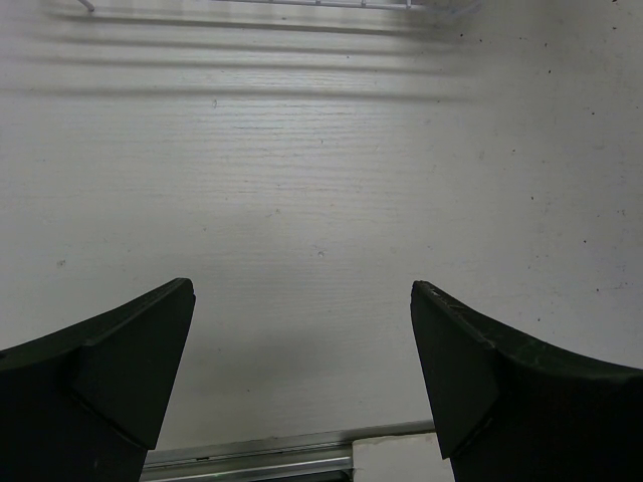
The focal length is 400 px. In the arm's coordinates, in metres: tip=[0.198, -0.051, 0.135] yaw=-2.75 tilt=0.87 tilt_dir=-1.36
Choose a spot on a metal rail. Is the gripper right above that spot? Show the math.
Metal rail: at (252, 465)
Spot straight below the gripper: (270, 262)
Gap right in the image ≈ -0.013 m
Gap up in the image ≈ -0.146 m
Image right, in the arm's axes = (cos(yaw), sin(yaw)) = (cos(-2.75), sin(-2.75)) = (-0.924, -0.382)
Image up, in the arm's axes = (-sin(yaw), cos(yaw)) = (0.382, -0.924)
Move = gap right × image right + gap up × image up = -0.013 × (-0.924, -0.382) + (-0.146) × (0.382, -0.924) = (-0.044, 0.140) m
Target = tip + move = (0.198, -0.051) + (-0.044, 0.140) = (0.154, 0.089) m
Length of the move = √((-0.044)² + 0.140²) = 0.147 m
Lined up (within 0.02 m)? 0.147 ≥ 0.02, so no
